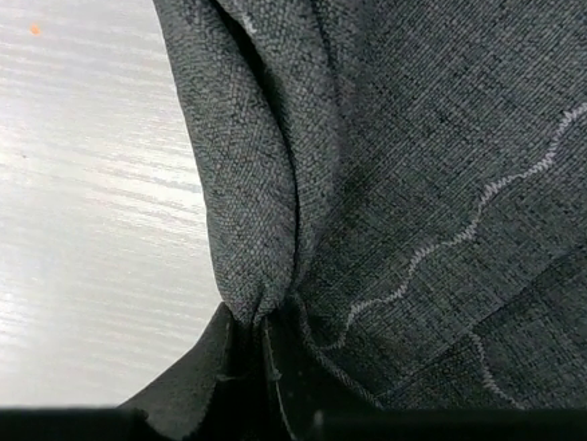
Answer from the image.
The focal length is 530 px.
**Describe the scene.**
A dark grey woven fabric with wavy lighter lines lies bunched and folded on a pale, shiny surface. Black gripper fingers at the bottom edge are pinching the gathered fabric.

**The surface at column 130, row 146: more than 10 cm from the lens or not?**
yes

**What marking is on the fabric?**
Wavy light grey lines

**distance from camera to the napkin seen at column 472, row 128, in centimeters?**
13.0

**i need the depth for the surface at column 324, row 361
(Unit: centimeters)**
14.2

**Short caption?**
Gripper pinching dark grey fabric

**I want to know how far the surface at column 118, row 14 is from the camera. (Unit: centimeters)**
14.5

